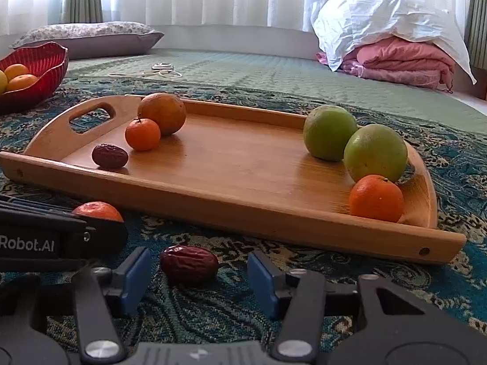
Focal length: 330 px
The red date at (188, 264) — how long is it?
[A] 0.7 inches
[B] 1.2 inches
[B] 1.2 inches

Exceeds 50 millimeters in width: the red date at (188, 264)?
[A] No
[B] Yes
[A] No

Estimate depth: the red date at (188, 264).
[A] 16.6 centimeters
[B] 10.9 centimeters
[A] 16.6 centimeters

